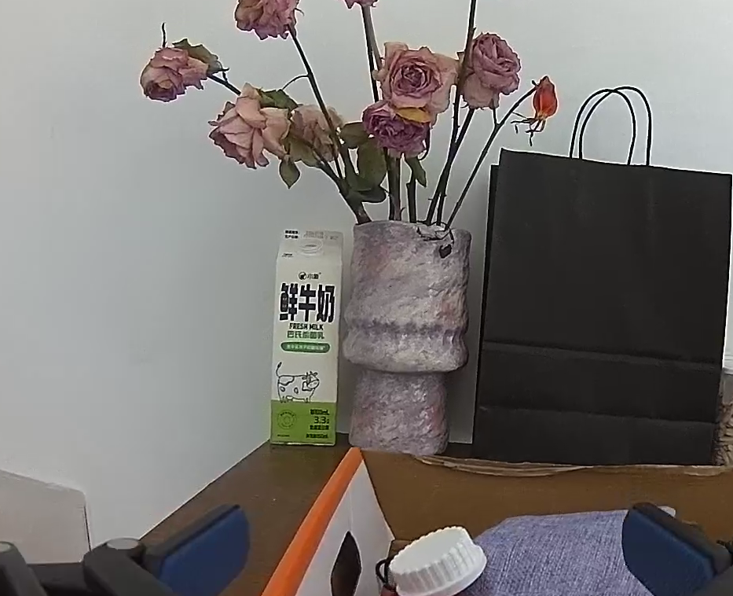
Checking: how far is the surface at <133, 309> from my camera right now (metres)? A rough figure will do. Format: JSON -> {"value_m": 0.77}
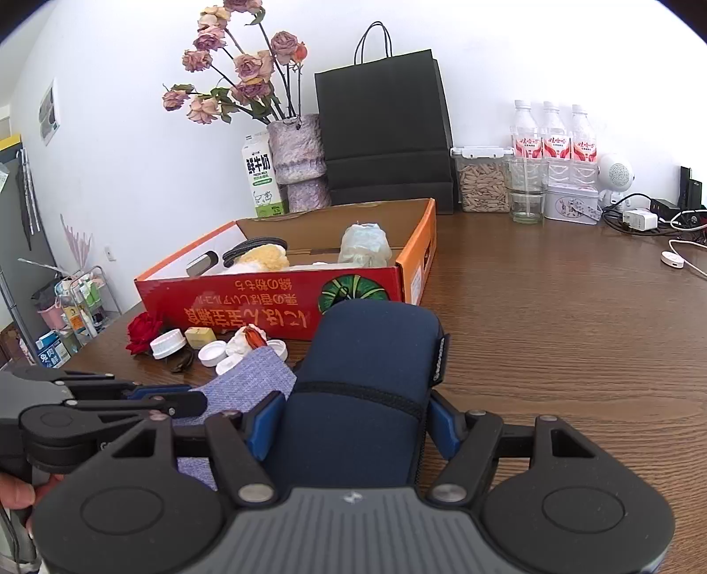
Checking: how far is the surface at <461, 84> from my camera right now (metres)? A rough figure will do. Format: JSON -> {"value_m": 0.52}
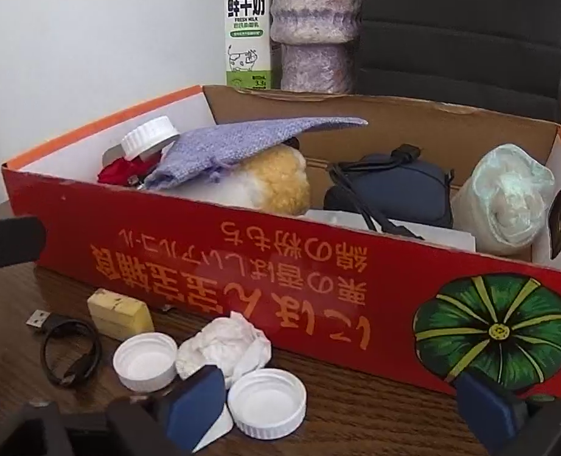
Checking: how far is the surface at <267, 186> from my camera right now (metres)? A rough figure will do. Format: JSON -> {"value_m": 0.25}
